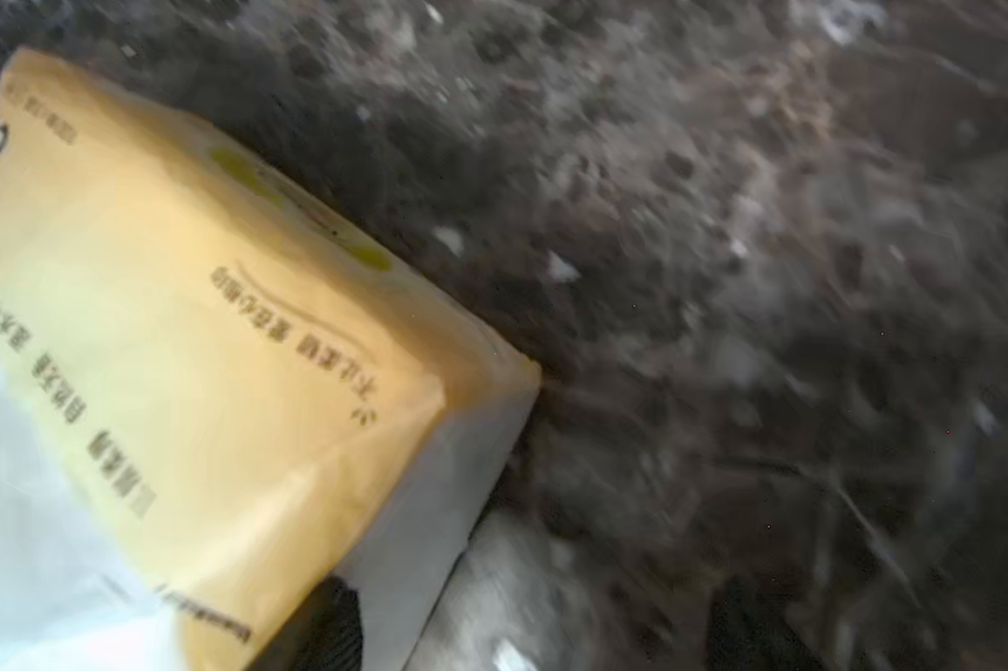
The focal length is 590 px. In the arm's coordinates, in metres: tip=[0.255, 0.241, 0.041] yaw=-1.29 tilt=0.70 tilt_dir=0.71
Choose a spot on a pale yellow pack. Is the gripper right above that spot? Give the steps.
Pale yellow pack: pixel (240, 369)
Where the gripper would land: (573, 551)
Offset right in the image ≈ -0.042 m
Offset up in the image ≈ 0.034 m
Image right, in the arm's axes = (cos(yaw), sin(yaw)) = (cos(-1.29), sin(-1.29)) = (0.277, -0.961)
Image up, in the arm's axes = (-sin(yaw), cos(yaw)) = (0.961, 0.277)
Move = offset right × image right + offset up × image up = -0.042 × (0.277, -0.961) + 0.034 × (0.961, 0.277) = (0.021, 0.050) m
Target = tip + move = (0.255, 0.241) + (0.021, 0.050) = (0.276, 0.291) m
Distance to move = √(0.021² + 0.050²) = 0.054 m
Lined up (within 0.02 m)? 0.054 ≥ 0.02, so no
